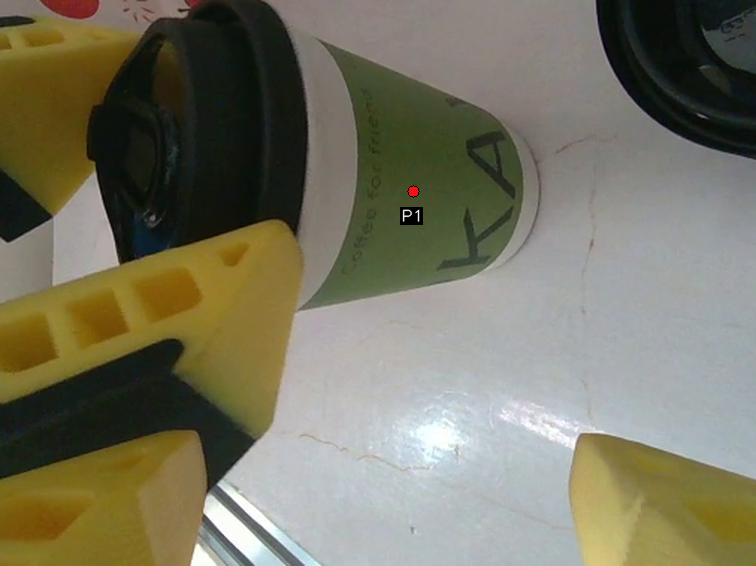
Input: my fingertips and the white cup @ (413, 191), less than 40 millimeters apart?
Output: no
